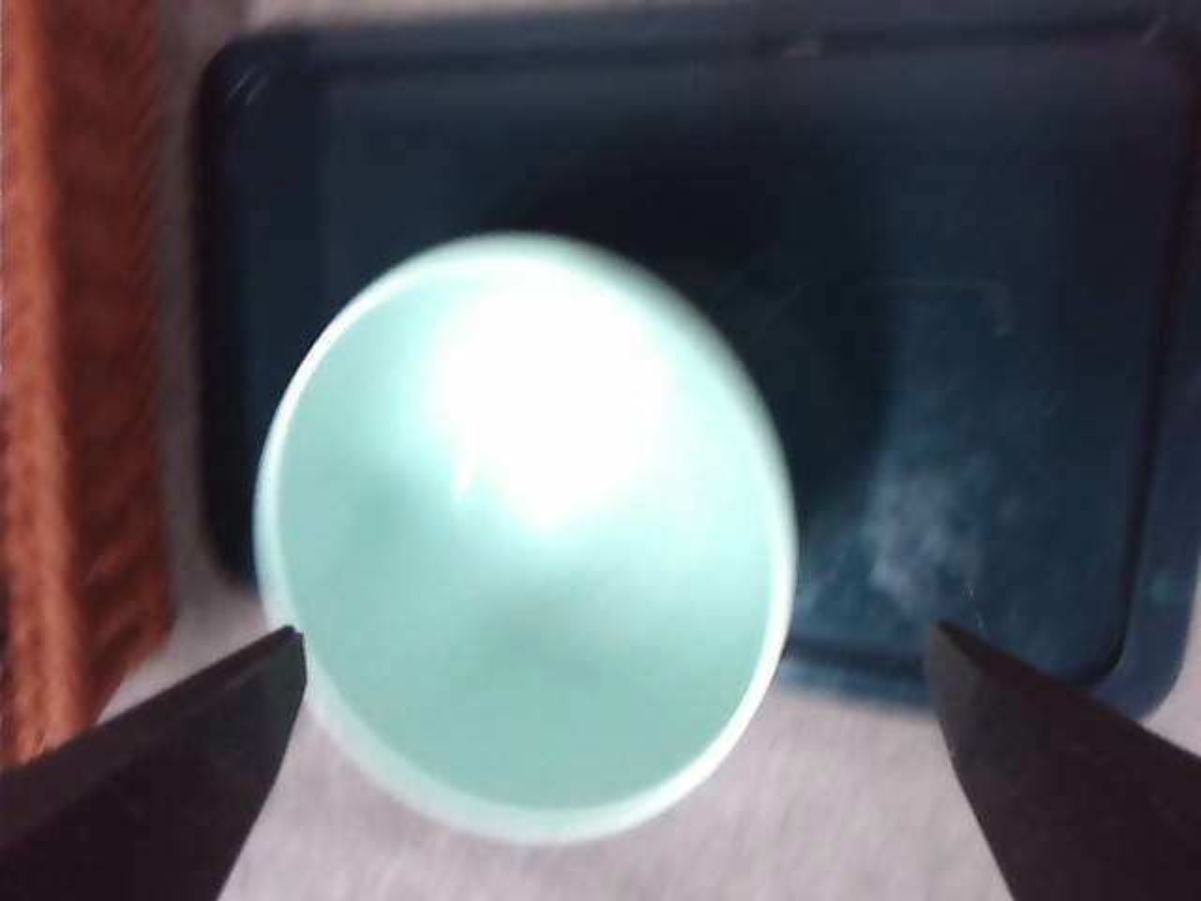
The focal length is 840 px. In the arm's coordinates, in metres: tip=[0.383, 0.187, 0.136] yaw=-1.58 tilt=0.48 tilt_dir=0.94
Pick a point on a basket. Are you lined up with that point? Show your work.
Basket: at (76, 376)
Where the gripper would land: (770, 532)
Offset right in the picture ≈ -0.168 m
Offset up in the picture ≈ 0.036 m
Picture right, in the arm's axes = (cos(yaw), sin(yaw)) = (cos(-1.58), sin(-1.58)) = (-0.009, -1.000)
Picture up, in the arm's axes = (-sin(yaw), cos(yaw)) = (1.000, -0.009)
Move = offset right * picture right + offset up * picture up = -0.168 * (-0.009, -1.000) + 0.036 * (1.000, -0.009) = (0.038, 0.168) m
New position = tip + move = (0.383, 0.187) + (0.038, 0.168) = (0.421, 0.355) m
Length of the move = sqrt(0.038^2 + 0.168^2) = 0.172 m
Lined up (within 0.02 m)? 0.172 >= 0.02, so no
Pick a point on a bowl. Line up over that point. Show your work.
Bowl: at (528, 545)
Where the gripper would land: (770, 532)
Offset right in the picture ≈ -0.067 m
Offset up in the picture ≈ -0.009 m
Picture right, in the arm's axes = (cos(yaw), sin(yaw)) = (cos(-1.58), sin(-1.58)) = (-0.009, -1.000)
Picture up, in the arm's axes = (-sin(yaw), cos(yaw)) = (1.000, -0.009)
Move = offset right * picture right + offset up * picture up = -0.067 * (-0.009, -1.000) + (-0.009) * (1.000, -0.009) = (-0.008, 0.067) m
New position = tip + move = (0.383, 0.187) + (-0.008, 0.067) = (0.375, 0.254) m
Length of the move = sqrt((-0.008)^2 + 0.067^2) = 0.067 m
Lined up already (within 0.02 m)? 0.067 >= 0.02, so no
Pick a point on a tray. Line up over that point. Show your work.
Tray: at (976, 376)
Where the gripper would land: (770, 532)
Offset right in the picture ≈ 0.046 m
Offset up in the picture ≈ 0.039 m
Picture right, in the arm's axes = (cos(yaw), sin(yaw)) = (cos(-1.58), sin(-1.58)) = (-0.009, -1.000)
Picture up, in the arm's axes = (-sin(yaw), cos(yaw)) = (1.000, -0.009)
Move = offset right * picture right + offset up * picture up = 0.046 * (-0.009, -1.000) + 0.039 * (1.000, -0.009) = (0.039, -0.046) m
New position = tip + move = (0.383, 0.187) + (0.039, -0.046) = (0.422, 0.141) m
Length of the move = sqrt(0.039^2 + (-0.046)^2) = 0.060 m
Lined up already (within 0.02 m)? 0.060 >= 0.02, so no
